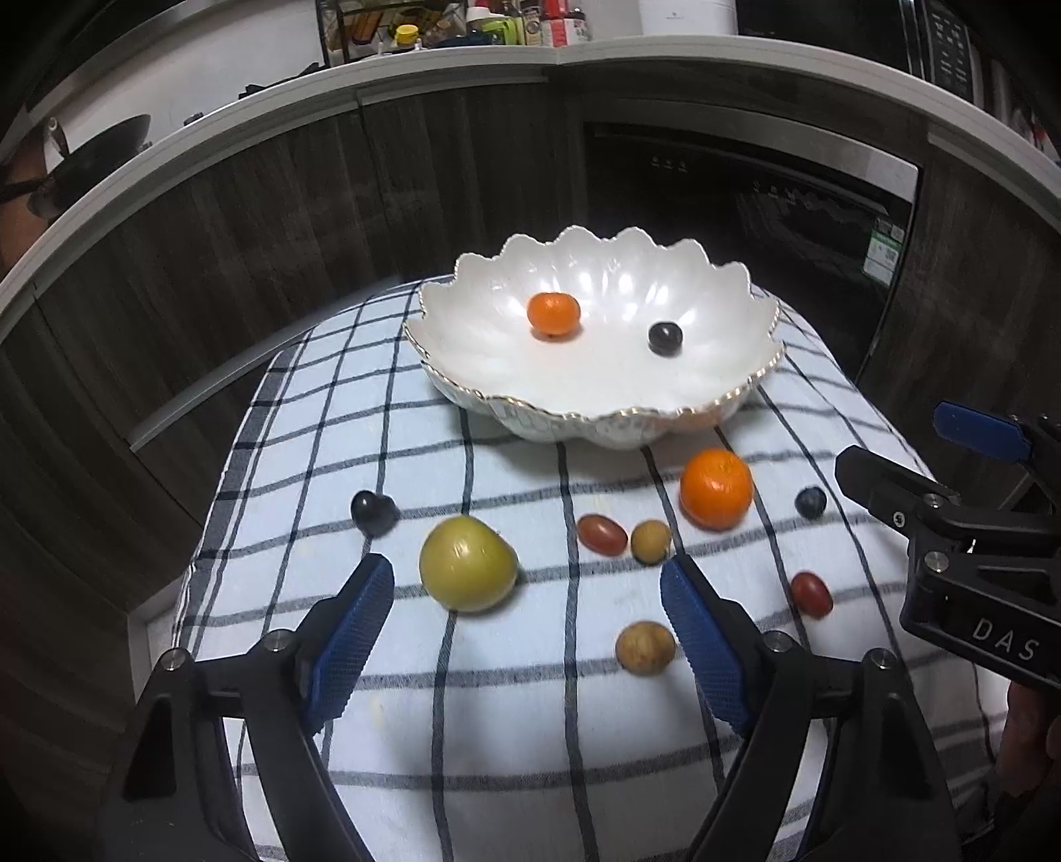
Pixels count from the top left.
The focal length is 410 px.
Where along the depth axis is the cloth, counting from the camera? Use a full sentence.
From where the picture was taken, the cloth is about 16 cm away.

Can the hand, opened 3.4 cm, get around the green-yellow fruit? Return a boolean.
false

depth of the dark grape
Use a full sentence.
From where the picture was taken, the dark grape is about 31 cm away.

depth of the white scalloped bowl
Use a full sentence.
Along the camera's viewing axis, the white scalloped bowl is 33 cm out.

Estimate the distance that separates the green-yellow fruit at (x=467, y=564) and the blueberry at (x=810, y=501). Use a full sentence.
The real-world distance between the green-yellow fruit and the blueberry is approximately 21 cm.

